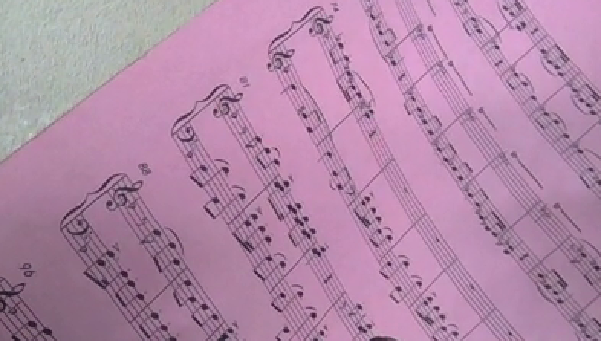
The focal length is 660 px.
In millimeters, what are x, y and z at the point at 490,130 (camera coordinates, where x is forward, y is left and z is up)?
(263, -70, 14)

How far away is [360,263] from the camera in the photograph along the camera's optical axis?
0.737 ft

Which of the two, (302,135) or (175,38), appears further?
(302,135)

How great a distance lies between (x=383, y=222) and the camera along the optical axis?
23.2 centimetres

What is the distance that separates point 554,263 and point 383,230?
76 millimetres

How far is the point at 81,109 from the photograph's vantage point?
16.0 cm

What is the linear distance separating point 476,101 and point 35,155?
169 millimetres

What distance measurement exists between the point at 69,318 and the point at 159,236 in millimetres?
33

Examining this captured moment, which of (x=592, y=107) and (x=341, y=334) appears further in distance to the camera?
(x=592, y=107)

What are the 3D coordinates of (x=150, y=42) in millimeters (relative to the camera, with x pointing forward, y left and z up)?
(175, 40, 34)

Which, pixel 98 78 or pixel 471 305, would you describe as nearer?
pixel 98 78

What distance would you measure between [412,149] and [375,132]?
0.02 metres

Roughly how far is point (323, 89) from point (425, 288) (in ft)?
0.27

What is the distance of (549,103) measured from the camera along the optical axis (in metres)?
0.27

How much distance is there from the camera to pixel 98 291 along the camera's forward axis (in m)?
0.16

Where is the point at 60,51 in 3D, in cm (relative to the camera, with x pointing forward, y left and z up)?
(15.7, 5.8, 2.9)

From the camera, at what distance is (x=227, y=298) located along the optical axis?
18.8 centimetres

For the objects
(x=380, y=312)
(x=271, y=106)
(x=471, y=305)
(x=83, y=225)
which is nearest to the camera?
(x=83, y=225)

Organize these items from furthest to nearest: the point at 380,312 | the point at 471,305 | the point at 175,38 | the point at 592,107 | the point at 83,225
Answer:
the point at 592,107
the point at 471,305
the point at 380,312
the point at 175,38
the point at 83,225

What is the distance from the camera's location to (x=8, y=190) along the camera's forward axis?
0.481 feet

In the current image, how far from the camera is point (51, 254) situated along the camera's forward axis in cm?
15.3

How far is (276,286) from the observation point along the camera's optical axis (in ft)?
0.66
